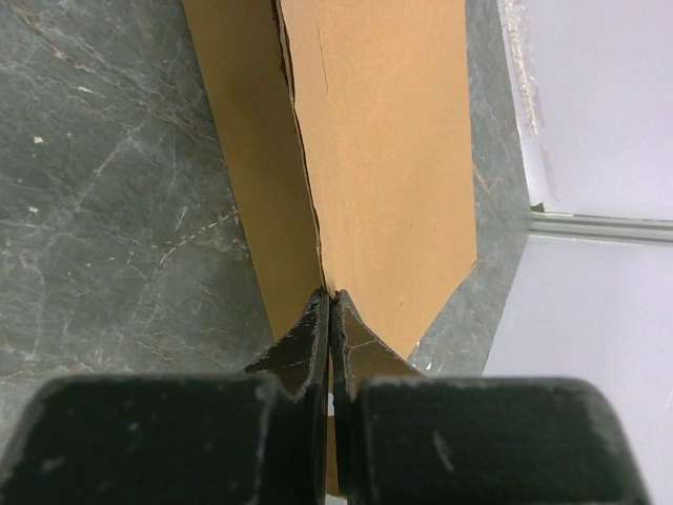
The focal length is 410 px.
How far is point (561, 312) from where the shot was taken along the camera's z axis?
2.155 ft

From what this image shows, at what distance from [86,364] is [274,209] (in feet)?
0.35

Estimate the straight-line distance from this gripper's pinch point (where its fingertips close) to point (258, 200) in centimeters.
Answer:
8.0

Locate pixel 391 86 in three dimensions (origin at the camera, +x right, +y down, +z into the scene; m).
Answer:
(0.029, -0.087, 0.213)

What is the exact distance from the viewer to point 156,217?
0.626 ft

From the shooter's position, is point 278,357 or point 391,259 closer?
point 278,357

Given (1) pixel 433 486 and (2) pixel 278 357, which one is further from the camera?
(2) pixel 278 357

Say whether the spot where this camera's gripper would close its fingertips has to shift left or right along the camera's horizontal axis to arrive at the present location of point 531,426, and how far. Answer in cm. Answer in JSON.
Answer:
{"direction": "right", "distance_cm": 1.7}

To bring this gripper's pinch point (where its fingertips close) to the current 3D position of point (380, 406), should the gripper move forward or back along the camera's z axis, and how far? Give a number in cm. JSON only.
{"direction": "back", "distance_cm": 11.6}

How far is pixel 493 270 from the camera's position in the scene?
598 millimetres

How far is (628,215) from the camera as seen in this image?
68.4cm

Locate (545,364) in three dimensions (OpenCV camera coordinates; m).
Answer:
(0.317, 0.168, 0.619)

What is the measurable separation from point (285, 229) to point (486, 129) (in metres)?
0.40

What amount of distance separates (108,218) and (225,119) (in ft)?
0.23

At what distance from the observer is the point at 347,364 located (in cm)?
8.2

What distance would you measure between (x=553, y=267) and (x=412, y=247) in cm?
57.6

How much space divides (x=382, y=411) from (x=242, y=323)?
0.22m

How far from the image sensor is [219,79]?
18.7cm

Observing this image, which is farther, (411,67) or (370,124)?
(411,67)

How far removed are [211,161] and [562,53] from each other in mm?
507

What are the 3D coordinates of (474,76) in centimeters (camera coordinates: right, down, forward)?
(15.5, -19.9, 45.6)

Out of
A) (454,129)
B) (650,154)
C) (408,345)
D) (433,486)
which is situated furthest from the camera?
(650,154)

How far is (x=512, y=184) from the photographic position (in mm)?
620

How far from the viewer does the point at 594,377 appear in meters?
0.58

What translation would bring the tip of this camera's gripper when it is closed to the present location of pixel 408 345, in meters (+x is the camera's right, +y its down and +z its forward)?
(0.046, 0.039, 0.101)

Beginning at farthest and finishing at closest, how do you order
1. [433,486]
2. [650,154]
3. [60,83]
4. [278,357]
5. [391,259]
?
[650,154]
[391,259]
[60,83]
[278,357]
[433,486]

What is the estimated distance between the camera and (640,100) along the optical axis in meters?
0.52
